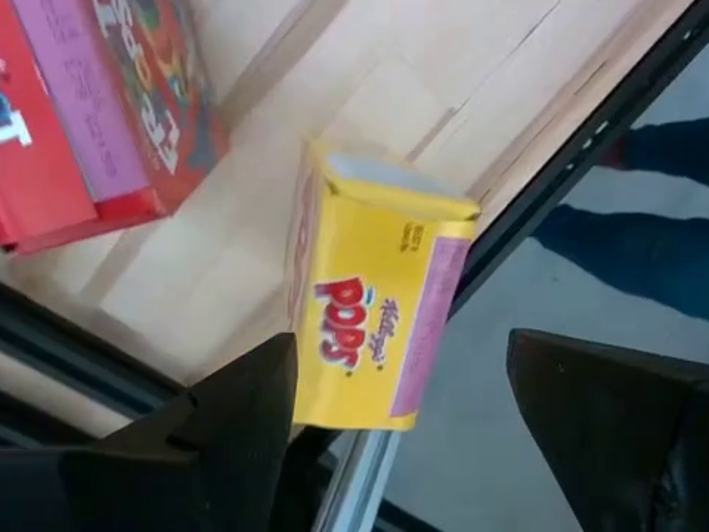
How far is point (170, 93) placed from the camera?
14.0 centimetres

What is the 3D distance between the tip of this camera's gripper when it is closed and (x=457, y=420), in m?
1.22

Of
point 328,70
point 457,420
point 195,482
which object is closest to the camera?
point 195,482

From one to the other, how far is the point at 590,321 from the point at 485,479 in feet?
1.77

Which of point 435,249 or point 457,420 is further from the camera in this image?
point 457,420

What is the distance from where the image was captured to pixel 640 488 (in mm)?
63

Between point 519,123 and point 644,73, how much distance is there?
0.229 ft

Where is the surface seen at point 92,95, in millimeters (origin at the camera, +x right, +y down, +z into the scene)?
(-53, -35, 97)

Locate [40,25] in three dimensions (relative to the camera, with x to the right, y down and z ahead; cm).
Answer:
(-6.0, -4.6, 9.1)

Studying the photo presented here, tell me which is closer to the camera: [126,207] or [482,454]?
[126,207]

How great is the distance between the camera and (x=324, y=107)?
0.23 metres

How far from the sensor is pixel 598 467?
0.07 metres

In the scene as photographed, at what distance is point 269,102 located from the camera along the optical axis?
220 mm

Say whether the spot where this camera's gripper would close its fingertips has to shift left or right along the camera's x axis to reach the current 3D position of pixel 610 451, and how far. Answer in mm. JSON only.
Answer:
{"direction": "right", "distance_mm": 27}

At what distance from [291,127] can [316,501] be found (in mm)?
210

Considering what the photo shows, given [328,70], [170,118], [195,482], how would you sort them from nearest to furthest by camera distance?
[195,482] → [170,118] → [328,70]

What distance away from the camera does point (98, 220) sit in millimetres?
106

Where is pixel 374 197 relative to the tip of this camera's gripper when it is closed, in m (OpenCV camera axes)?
(-0.006, -0.037, 0.008)

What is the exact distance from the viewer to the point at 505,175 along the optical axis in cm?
25.3

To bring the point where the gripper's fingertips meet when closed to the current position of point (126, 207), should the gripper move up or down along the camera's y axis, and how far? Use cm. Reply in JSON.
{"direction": "up", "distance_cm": 3.3}

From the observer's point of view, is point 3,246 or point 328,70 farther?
point 328,70

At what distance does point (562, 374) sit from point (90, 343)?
0.24 meters

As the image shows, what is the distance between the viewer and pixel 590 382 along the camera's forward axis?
0.241 ft

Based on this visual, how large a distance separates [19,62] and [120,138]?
22mm

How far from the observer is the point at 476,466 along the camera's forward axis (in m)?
1.31

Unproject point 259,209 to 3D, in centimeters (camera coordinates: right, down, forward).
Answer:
(-4.7, -2.8, 23.8)

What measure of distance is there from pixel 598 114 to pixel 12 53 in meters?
0.25
